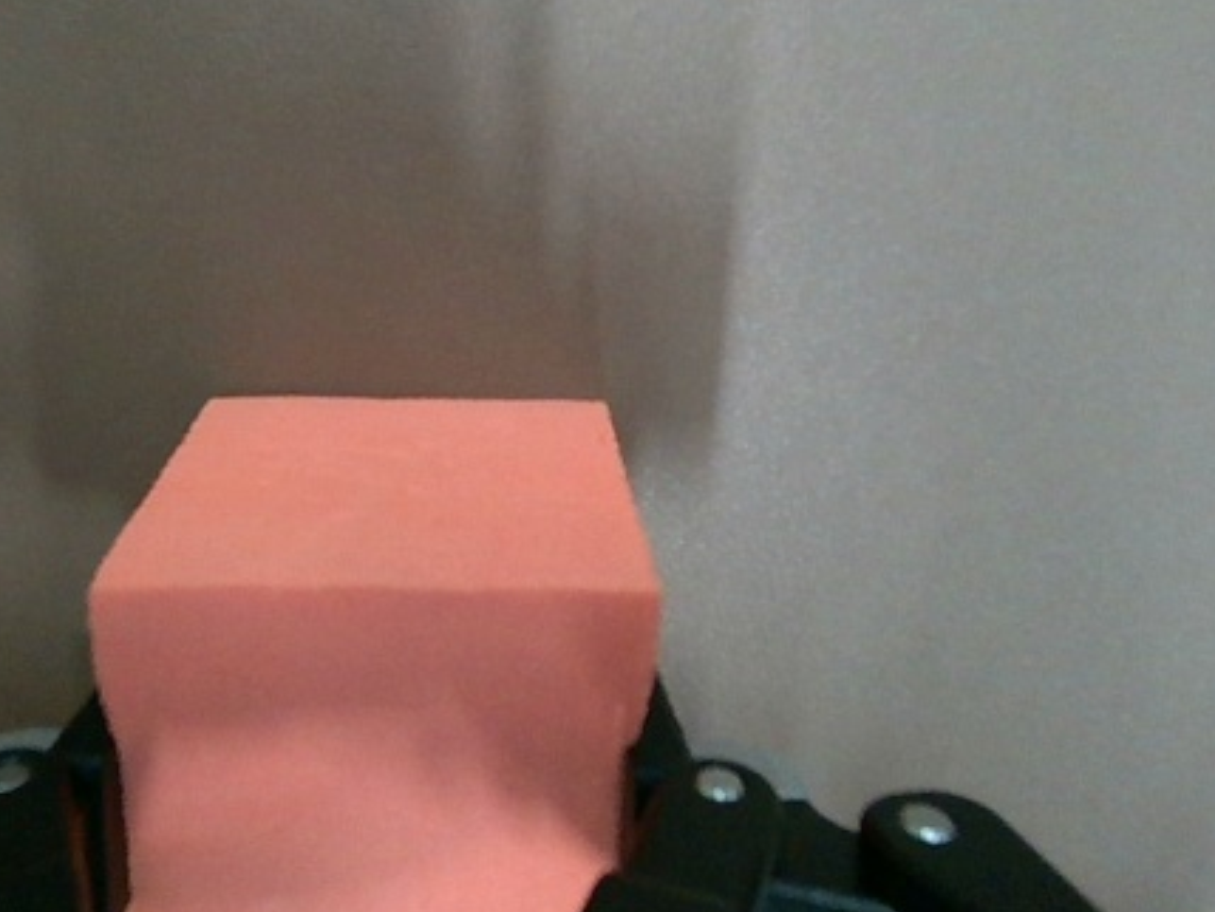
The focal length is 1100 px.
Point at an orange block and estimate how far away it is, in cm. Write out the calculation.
Location: (375, 613)
Edges: (100, 681), (649, 681)
Span in the image = 649 − 100 = 549 px
True span ≈ 5.9 cm
Distance from the camera = focal length × true span / span in the image = 1100 × 5.9 / 549 = 11.8 cm
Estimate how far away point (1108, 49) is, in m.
0.16
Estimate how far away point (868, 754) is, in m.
0.19
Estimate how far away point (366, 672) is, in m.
0.12
